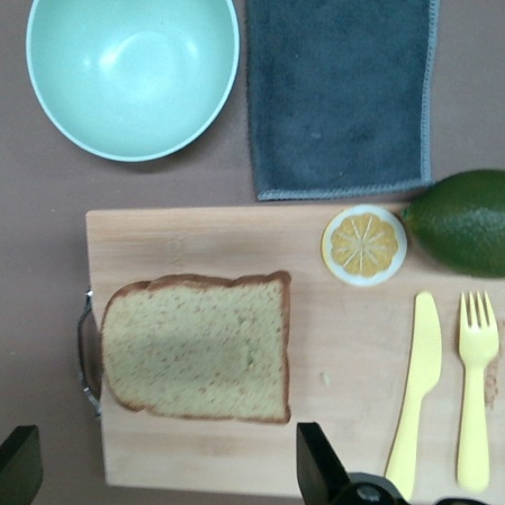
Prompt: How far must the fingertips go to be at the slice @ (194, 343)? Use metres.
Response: 0.160 m

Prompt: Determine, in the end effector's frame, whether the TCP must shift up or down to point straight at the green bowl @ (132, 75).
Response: up

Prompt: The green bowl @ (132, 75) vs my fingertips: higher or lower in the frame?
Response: higher

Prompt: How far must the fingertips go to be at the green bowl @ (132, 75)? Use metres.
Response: 0.249 m

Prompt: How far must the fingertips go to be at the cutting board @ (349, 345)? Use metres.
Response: 0.204 m

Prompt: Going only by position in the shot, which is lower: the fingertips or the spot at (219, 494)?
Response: the spot at (219, 494)

